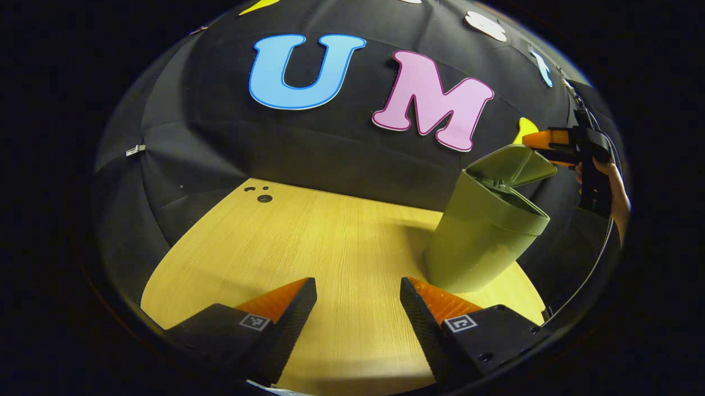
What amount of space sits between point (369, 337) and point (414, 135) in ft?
1.965

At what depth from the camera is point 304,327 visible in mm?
232

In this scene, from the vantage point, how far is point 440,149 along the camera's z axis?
530 millimetres

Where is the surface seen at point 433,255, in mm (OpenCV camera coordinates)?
(209, 166, 410)

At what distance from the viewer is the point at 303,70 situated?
37.6cm

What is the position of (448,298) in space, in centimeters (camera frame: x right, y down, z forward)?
(6.8, 8.2, 9.7)

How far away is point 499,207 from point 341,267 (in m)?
0.358

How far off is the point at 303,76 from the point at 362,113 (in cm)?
21.8

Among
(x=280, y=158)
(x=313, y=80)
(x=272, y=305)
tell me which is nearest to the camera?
(x=272, y=305)

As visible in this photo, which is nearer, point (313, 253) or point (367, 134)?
point (313, 253)

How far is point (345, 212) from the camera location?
2.025ft

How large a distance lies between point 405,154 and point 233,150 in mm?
608

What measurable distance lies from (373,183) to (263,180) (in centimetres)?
45.5

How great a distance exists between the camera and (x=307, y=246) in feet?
1.423

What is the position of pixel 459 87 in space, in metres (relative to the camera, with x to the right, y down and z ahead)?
(0.327, -0.392, 0.383)

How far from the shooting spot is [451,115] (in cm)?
44.7

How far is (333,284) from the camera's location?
34.3 cm

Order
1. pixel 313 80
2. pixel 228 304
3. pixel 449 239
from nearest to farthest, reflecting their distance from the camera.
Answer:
1. pixel 228 304
2. pixel 449 239
3. pixel 313 80

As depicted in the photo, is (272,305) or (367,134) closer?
(272,305)

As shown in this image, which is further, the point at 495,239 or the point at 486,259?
the point at 486,259

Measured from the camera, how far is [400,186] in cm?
64.7

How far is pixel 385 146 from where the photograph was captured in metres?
0.542

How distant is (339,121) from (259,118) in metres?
0.259
